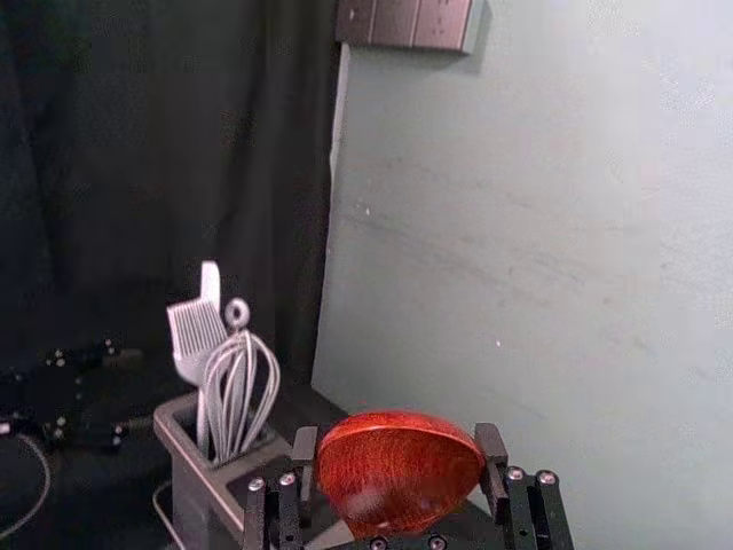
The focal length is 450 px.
<question>How far away from the viewer does the spot at pixel x=479, y=207 sit, in millimeters?</question>
<answer>742 mm</answer>
<question>How far away from the viewer does the spot at pixel x=333, y=240 sit, in millimeters?</question>
<answer>970 mm</answer>
<question>How far away from the viewer does the spot at pixel x=495, y=450 sit, in millimeters?</question>
<answer>143 mm</answer>
